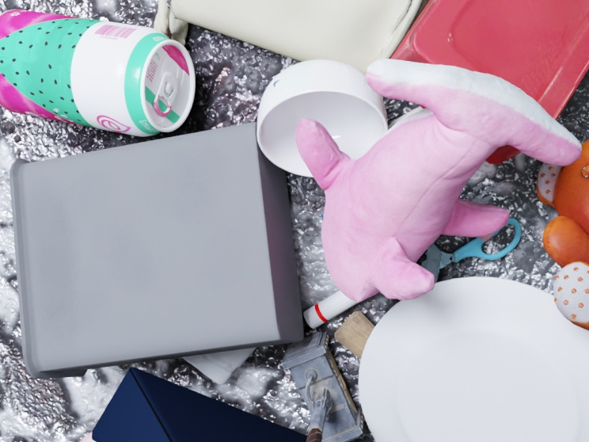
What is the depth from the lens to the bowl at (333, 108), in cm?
58.9
